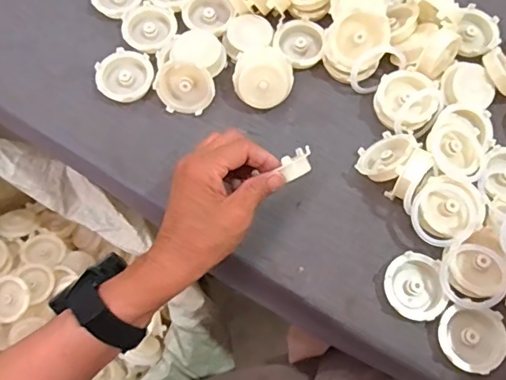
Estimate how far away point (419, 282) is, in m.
0.441
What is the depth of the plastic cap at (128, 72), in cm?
51.4
